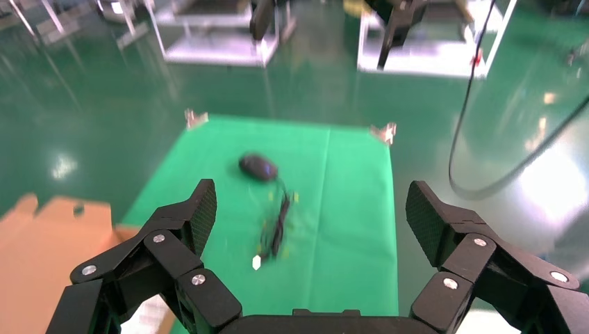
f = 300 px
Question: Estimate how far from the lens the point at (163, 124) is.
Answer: 213.7 centimetres

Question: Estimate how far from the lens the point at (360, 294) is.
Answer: 53.5 centimetres

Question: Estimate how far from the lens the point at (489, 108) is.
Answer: 212.0 centimetres

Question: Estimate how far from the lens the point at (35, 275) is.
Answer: 55.4 centimetres

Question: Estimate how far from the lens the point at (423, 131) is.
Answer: 196.7 centimetres

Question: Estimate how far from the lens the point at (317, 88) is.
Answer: 240.8 centimetres

